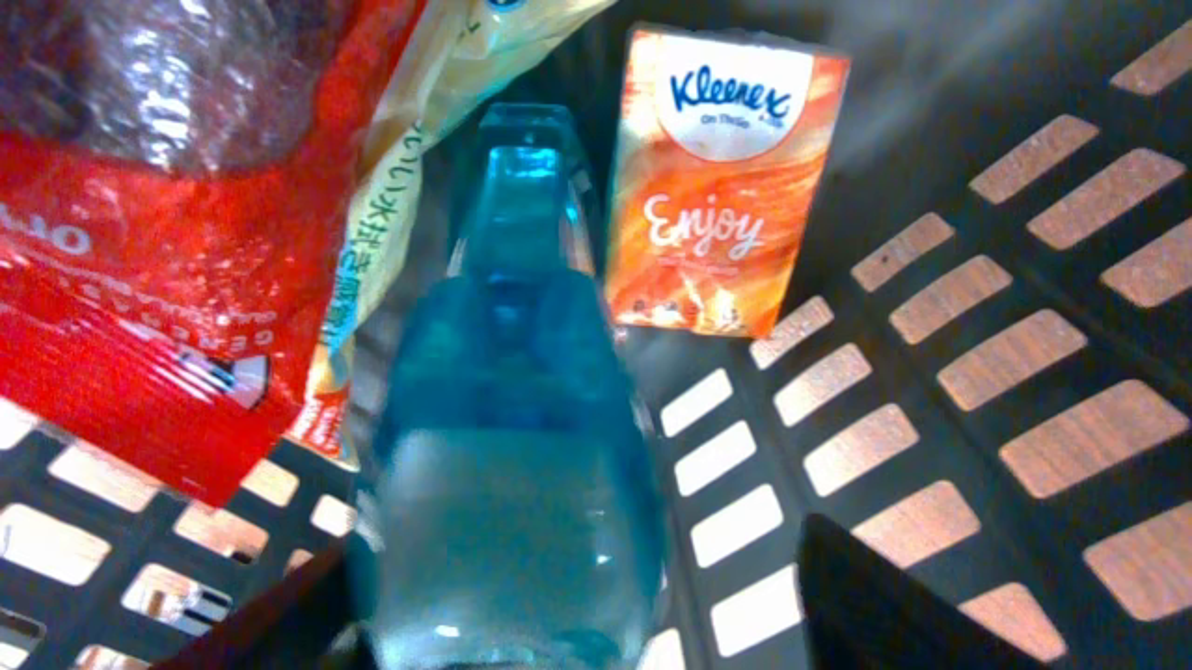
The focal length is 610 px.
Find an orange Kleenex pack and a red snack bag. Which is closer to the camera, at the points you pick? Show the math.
Orange Kleenex pack: pixel (731, 99), depth ≈ 13.6 cm
Red snack bag: pixel (189, 105), depth ≈ 8.4 cm
Comparison: 8.4 < 13.6
Answer: red snack bag
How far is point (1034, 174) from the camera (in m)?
0.14
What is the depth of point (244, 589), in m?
0.18
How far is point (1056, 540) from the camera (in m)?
0.10
